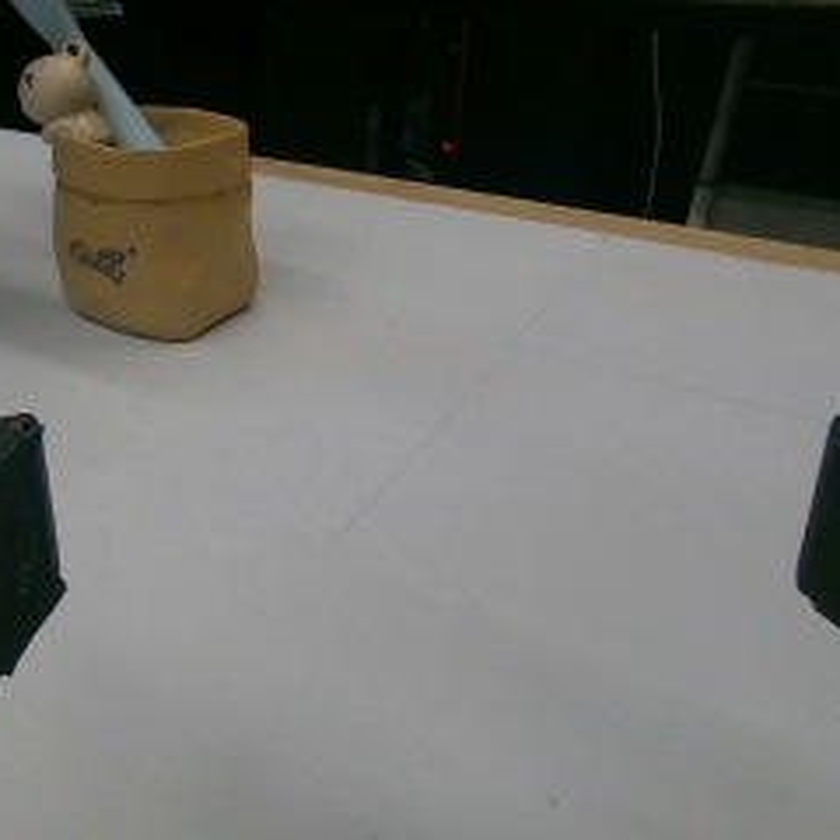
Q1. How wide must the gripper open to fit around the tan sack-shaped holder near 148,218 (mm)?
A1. 77

